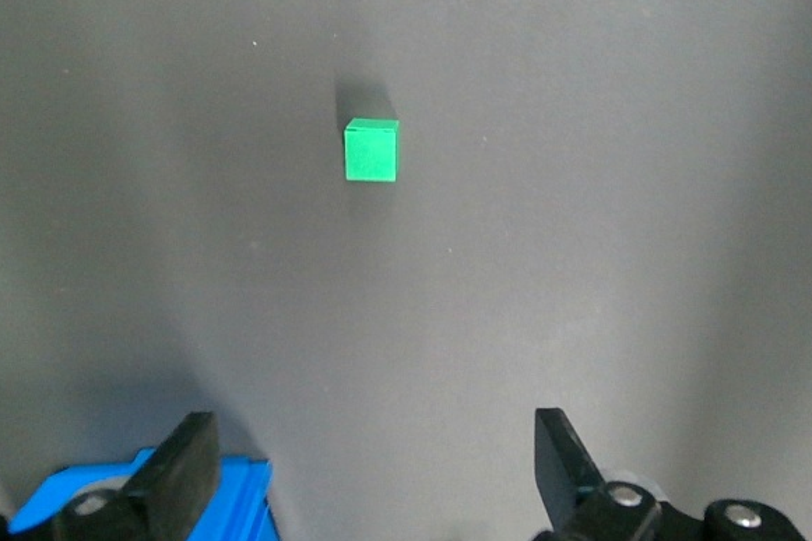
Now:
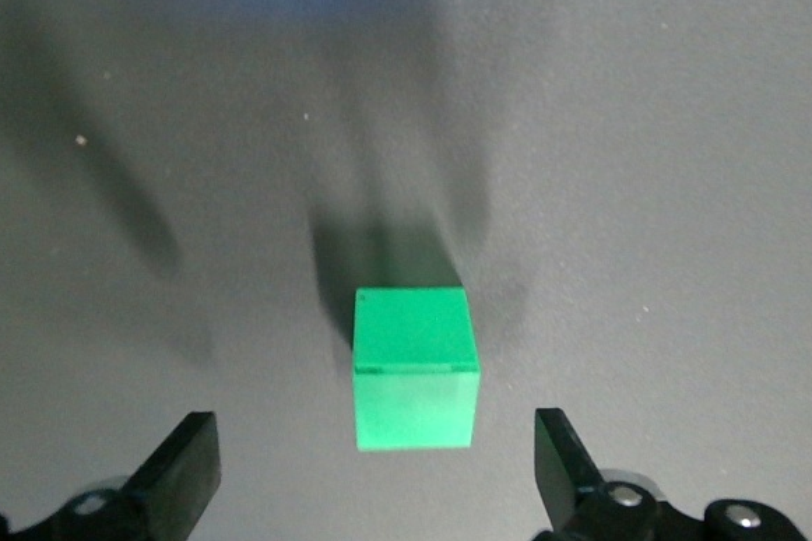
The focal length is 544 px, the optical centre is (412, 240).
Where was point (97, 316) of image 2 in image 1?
[250, 128]
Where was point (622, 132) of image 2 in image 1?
[455, 46]
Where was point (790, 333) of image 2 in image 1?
[558, 156]
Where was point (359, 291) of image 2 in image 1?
[357, 118]
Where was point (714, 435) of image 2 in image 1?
[541, 227]
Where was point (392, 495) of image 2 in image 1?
[373, 259]
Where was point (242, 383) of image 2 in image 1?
[305, 171]
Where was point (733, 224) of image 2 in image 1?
[511, 91]
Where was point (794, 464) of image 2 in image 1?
[594, 256]
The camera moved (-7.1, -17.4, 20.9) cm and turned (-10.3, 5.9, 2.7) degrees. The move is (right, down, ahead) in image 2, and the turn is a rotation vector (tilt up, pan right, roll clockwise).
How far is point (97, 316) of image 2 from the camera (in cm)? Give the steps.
Match in image 1: (250, 128)
Lens distortion: small
Without the rotation = (250, 128) rotated by (10.3, -5.9, -2.7) degrees = (167, 24)
Parallax in y = 24 − 316 = -292 px
Pixels from centre = 24 − 240 = -216 px
Depth = (focal length × move down − pixels from centre × move ahead) ÷ parallax = (544 × (-17.4) − (-216) × 20.9) ÷ (-292) = (-9465.6 − (-4514.4)) ÷ (-292) = -4951.2 ÷ (-292) = 17.0 cm
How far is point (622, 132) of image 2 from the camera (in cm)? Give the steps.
Match in image 1: (455, 46)
Lens distortion: small
Without the rotation = (455, 46) rotated by (10.3, -5.9, -2.7) degrees = (388, -73)
Parallax in x = 388 − 622 = -234 px
Pixels from centre = 388 − 412 = -24 px
Depth = (focal length × move right − pixels from centre × move ahead) ÷ parallax = (544 × (-7.1) − (-24) × 20.9) ÷ (-234) = (-3862.4 − (-501.6)) ÷ (-234) = -3360.8 ÷ (-234) = 14.4 cm
